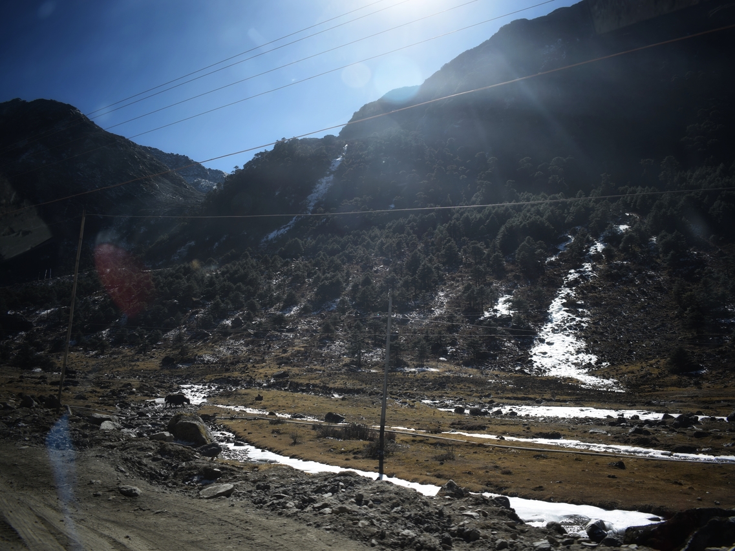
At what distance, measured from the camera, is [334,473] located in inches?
536

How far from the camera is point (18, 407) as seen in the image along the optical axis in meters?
20.6

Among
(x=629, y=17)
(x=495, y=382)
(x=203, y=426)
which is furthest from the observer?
(x=495, y=382)

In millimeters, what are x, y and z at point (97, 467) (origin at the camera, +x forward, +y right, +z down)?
(13124, -8465, 6059)

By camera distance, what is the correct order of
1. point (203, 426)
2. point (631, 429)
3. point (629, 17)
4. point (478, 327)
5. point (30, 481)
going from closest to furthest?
point (30, 481), point (629, 17), point (203, 426), point (631, 429), point (478, 327)

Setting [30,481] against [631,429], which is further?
[631,429]

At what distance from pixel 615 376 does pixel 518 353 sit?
598 inches

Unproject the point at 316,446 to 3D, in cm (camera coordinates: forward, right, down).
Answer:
(2757, -342, 1155)

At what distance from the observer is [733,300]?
64.2 m

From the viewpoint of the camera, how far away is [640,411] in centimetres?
4090

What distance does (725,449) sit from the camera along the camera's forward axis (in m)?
24.6

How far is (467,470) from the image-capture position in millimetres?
22353

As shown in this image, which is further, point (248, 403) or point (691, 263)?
point (691, 263)

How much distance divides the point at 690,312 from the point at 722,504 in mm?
58427

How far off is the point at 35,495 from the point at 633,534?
15486 millimetres

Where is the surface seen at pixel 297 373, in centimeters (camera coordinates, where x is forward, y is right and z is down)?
(6627, -1123, 1588)

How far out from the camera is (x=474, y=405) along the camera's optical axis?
4750 centimetres

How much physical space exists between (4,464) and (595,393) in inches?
2273

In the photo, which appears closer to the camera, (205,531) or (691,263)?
(205,531)

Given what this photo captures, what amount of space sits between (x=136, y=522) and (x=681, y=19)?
45050mm

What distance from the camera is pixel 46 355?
73313mm

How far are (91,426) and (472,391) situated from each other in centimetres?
4697

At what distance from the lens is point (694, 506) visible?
15597mm
